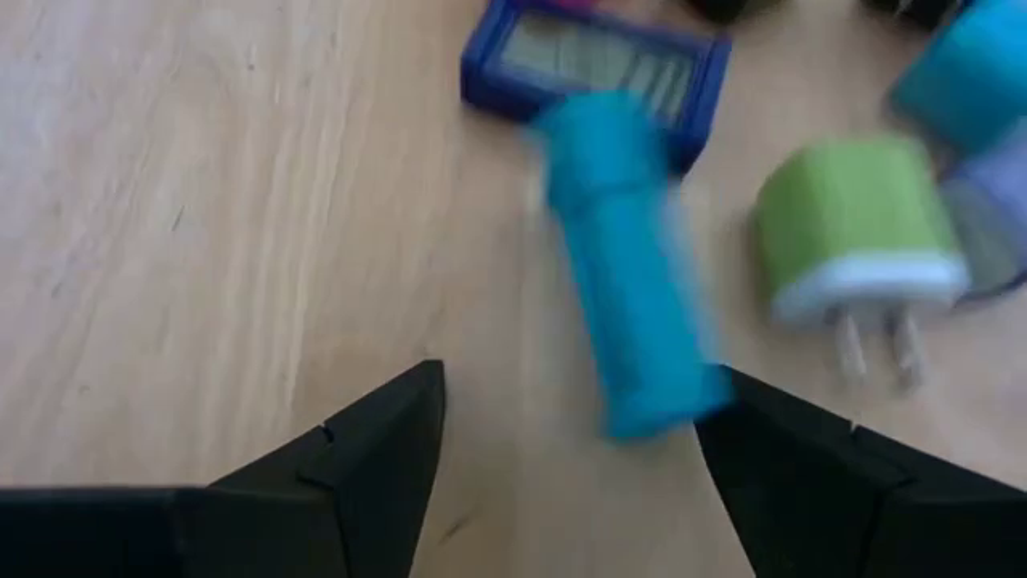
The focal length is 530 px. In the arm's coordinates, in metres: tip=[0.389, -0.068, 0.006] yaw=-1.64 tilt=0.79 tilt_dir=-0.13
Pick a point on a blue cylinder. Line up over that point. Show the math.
Blue cylinder: at (623, 264)
Where the gripper would land: (564, 387)
Gap right in the picture ~ 0.007 m
Gap up in the picture ~ 0.016 m
Picture right, in the arm's axes = (cos(yaw), sin(yaw)) = (cos(-1.64), sin(-1.64)) = (-0.069, -0.998)
Picture up, in the arm's axes = (-sin(yaw), cos(yaw)) = (0.998, -0.069)
Move = gap right * picture right + gap up * picture up = 0.007 * (-0.069, -0.998) + 0.016 * (0.998, -0.069) = (0.015, -0.008) m
Goal = tip + move = (0.389, -0.068) + (0.015, -0.008) = (0.404, -0.076) m
Length of the move = sqrt(0.015**2 + (-0.008)**2) = 0.017 m
Lined up before moving (within 0.02 m)? 0.017 < 0.02, so yes
